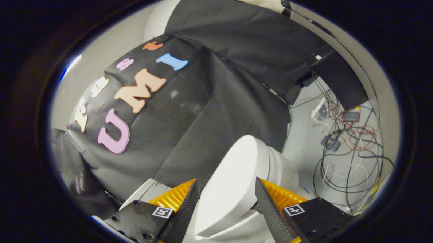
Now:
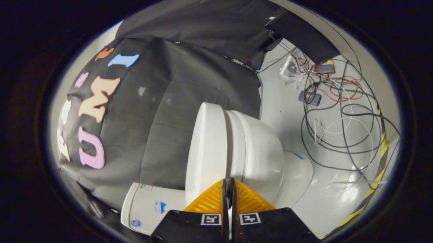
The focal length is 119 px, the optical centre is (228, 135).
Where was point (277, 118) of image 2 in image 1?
[298, 155]
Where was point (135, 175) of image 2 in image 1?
[152, 171]
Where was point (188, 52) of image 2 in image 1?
[235, 74]
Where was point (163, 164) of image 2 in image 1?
[182, 171]
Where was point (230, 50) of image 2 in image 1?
[270, 79]
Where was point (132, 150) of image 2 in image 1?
[157, 150]
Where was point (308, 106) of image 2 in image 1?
[327, 150]
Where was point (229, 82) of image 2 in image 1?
[264, 112]
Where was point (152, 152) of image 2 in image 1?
[175, 158]
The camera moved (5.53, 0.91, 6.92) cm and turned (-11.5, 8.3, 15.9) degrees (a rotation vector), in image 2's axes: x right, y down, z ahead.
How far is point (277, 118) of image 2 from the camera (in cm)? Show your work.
Same point in image 1: (298, 155)
Lens distortion: too large to triangulate
Depth ≈ 60.1 cm
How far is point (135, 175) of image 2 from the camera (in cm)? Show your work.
Same point in image 1: (152, 171)
Lens distortion: too large to triangulate
Depth ≈ 50.6 cm
